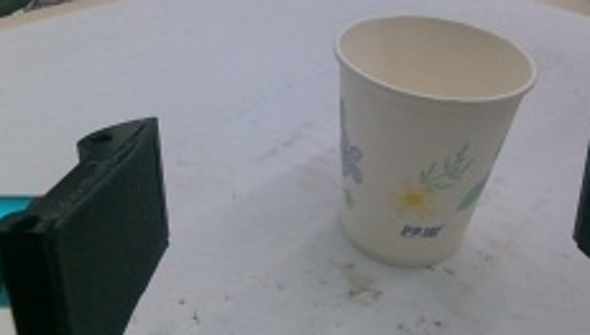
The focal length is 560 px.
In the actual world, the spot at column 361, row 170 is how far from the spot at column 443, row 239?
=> 0.044m
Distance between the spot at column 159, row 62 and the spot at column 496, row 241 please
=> 0.238m
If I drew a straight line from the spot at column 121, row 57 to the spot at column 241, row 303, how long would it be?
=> 0.224m
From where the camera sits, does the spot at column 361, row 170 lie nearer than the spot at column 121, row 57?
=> Yes
